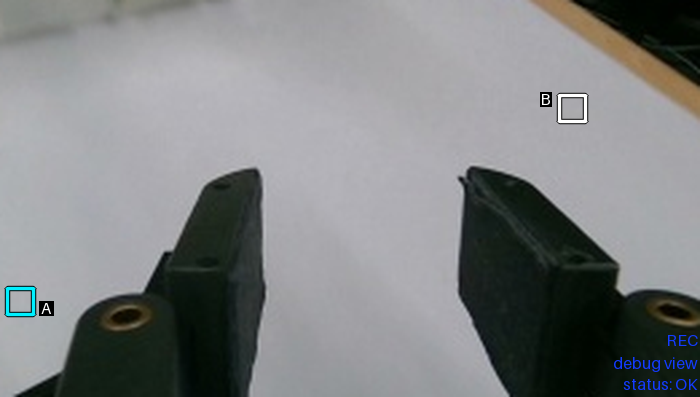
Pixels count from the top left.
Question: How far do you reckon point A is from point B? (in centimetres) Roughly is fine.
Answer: ~29 centimetres

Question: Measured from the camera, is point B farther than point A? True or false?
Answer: True

